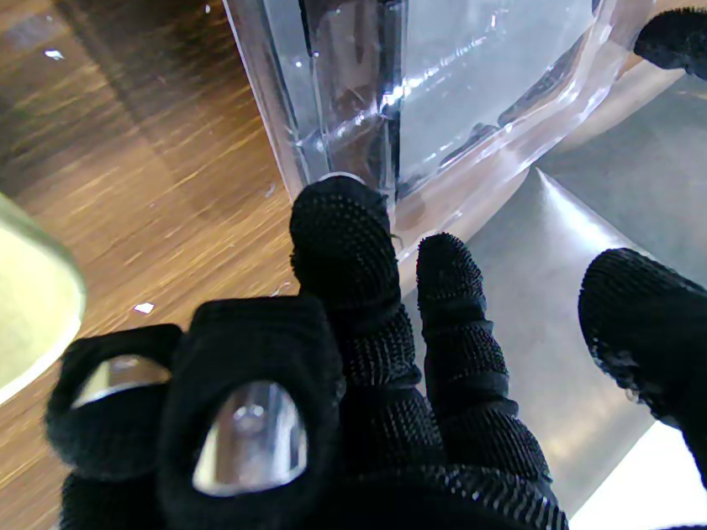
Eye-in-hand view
From where this photo was taken, how far away is pixel x=18, y=302? No need to be exact. Spell it out.

one hundred six millimetres

Could you estimate how far pixel x=385, y=343 is from the camera? No need to be exact. Spell it out.

eighty-eight millimetres

What's the distance to pixel x=187, y=139 from the camera position? No need to be exact. Spell it out.

one hundred forty-two millimetres

